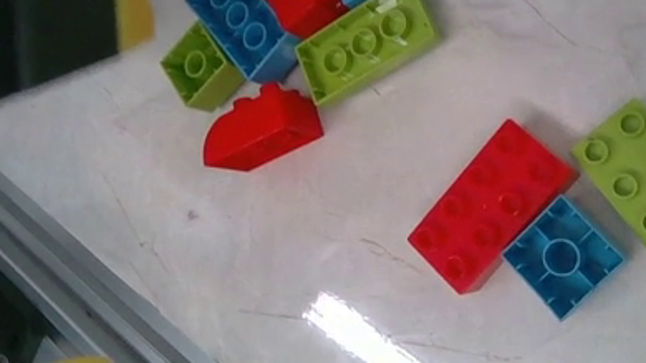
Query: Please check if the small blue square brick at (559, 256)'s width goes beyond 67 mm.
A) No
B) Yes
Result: A
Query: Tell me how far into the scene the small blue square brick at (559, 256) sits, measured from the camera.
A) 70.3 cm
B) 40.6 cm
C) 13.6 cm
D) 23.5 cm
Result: D
